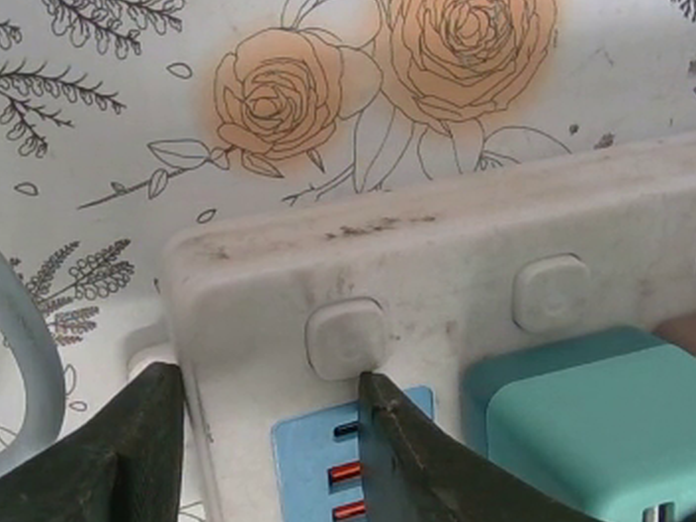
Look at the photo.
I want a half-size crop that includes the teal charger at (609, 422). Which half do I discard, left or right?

left

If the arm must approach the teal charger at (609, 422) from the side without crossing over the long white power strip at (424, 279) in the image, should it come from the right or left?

right

